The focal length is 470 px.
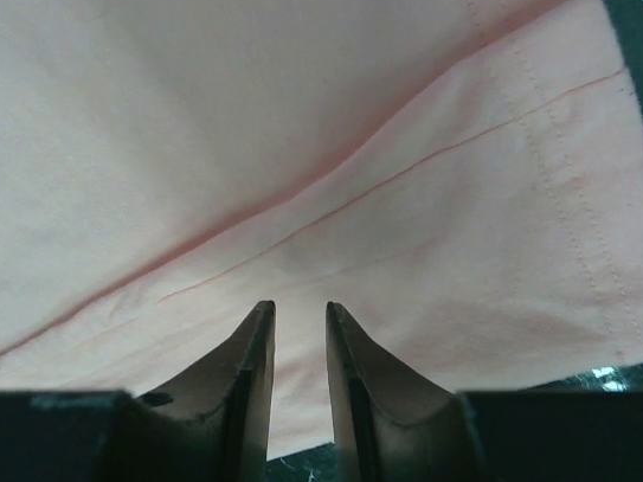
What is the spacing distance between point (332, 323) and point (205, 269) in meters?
0.06

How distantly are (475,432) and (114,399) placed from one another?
2.9cm

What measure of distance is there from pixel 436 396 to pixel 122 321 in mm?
154

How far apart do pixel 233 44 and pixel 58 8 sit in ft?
0.17

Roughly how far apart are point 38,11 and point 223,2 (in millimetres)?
54

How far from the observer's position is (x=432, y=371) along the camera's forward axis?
0.18 meters

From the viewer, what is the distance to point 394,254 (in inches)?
6.27

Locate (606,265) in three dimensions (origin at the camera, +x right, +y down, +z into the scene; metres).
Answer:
(0.091, 0.008, 0.150)

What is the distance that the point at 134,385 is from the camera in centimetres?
21.7

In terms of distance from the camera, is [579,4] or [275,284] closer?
[579,4]

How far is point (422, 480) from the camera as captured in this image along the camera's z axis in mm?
50

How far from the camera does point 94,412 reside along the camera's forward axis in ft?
0.11

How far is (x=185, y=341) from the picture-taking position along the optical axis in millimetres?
193

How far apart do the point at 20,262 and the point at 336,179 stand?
13.4 centimetres

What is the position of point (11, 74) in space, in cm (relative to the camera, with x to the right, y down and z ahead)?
(-9.5, -5.1, 13.9)

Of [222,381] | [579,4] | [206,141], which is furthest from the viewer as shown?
[206,141]

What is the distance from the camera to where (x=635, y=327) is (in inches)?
6.34

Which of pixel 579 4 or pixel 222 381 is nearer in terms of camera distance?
pixel 222 381

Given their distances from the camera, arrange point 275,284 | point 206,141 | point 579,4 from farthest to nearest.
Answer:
point 275,284 → point 206,141 → point 579,4

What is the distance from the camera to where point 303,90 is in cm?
13.3

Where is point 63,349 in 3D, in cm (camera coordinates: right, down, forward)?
(-11.8, 5.0, 20.6)

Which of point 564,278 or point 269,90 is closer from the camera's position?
point 269,90

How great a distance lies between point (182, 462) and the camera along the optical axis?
49 millimetres
